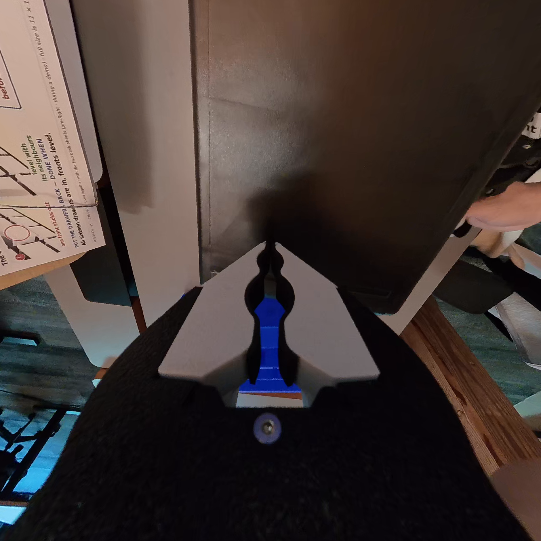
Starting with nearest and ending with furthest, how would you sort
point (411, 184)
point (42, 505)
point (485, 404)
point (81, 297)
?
point (42, 505)
point (411, 184)
point (81, 297)
point (485, 404)

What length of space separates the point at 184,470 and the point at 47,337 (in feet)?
8.18

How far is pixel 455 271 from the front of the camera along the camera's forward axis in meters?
0.47

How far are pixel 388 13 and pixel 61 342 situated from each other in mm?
2507

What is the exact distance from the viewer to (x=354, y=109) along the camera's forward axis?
10.7 cm

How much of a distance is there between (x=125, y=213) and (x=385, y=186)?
1.269 ft

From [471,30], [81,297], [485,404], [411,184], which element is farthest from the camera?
[485,404]

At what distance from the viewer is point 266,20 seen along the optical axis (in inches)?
3.60

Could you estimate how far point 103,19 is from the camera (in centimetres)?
24.1

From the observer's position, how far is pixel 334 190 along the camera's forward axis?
0.13 meters

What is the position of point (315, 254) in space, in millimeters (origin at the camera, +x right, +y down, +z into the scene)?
(31, -11, 155)

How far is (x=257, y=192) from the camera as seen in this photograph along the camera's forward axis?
132 millimetres

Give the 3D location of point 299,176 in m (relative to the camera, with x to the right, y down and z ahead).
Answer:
(0.016, -0.051, 0.126)

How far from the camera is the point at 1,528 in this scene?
9.852 ft

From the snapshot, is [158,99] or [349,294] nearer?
[349,294]

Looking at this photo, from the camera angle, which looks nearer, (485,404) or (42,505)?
(42,505)

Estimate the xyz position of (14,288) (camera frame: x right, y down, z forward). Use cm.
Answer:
(-163.9, 11.6, 148.6)

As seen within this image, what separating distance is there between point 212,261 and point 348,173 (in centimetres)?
10.1

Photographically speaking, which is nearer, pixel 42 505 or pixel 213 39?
pixel 42 505

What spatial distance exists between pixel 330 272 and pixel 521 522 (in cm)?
45.8

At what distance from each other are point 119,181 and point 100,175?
2.4 cm

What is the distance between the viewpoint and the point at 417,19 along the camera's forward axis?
89 mm

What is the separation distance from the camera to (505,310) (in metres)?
0.63
